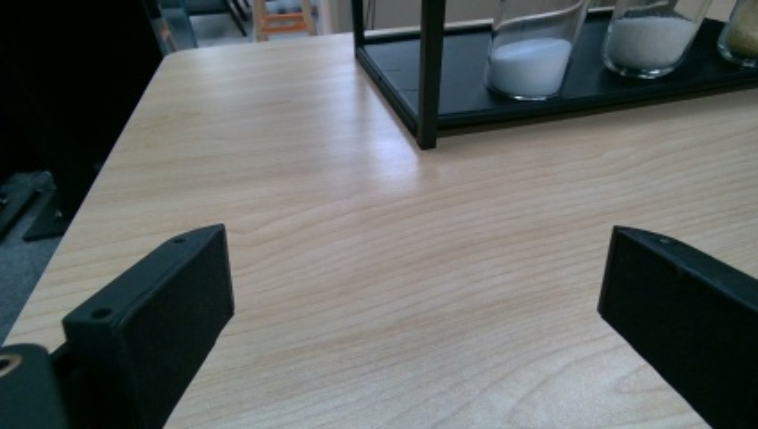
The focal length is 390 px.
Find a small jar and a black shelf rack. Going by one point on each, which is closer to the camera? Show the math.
Small jar: at (535, 24), depth ≈ 25.1 cm
Black shelf rack: at (422, 65), depth ≈ 21.9 cm
Compare the depths: 21.9 < 25.1
Closer to the camera: black shelf rack
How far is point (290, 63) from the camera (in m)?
0.393
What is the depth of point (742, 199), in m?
0.204
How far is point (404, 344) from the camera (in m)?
0.145
